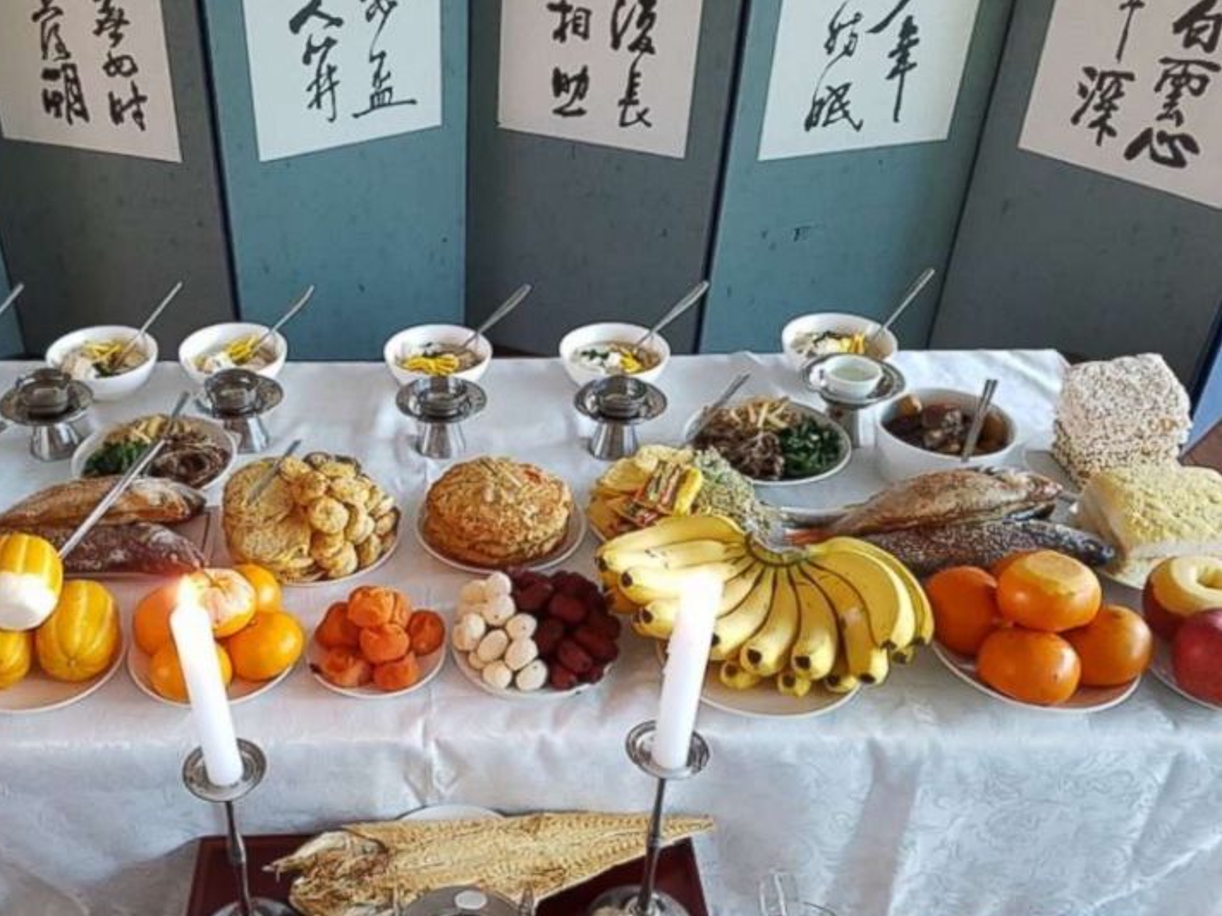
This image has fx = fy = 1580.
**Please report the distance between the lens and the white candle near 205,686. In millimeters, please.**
1093 mm, roughly.

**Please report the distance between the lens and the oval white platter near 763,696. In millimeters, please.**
1357 mm, roughly.

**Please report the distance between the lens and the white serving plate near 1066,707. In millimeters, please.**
1328 mm, roughly.

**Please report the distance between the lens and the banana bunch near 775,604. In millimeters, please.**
1365 mm, roughly.

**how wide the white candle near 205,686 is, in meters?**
It's about 0.024 m across.

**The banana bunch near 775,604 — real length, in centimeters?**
Maybe 29.2 cm.

